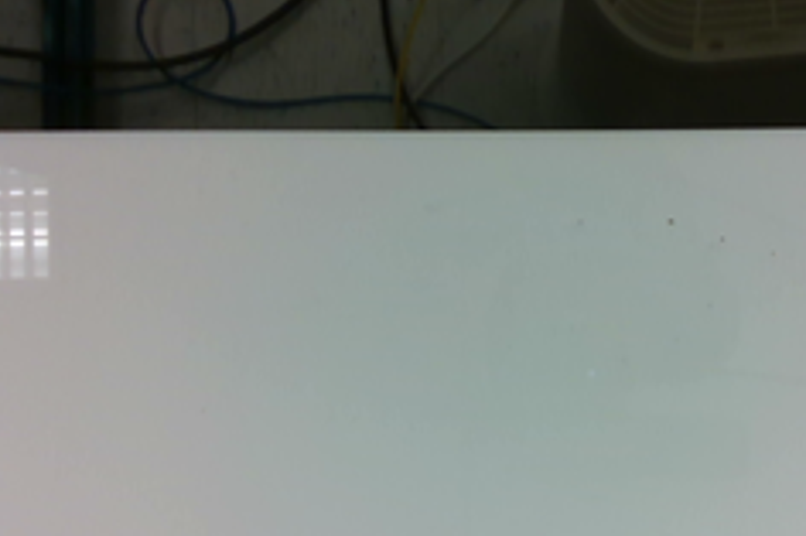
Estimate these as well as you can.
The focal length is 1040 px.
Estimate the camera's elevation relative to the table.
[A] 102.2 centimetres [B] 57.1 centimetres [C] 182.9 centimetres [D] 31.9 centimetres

[D]

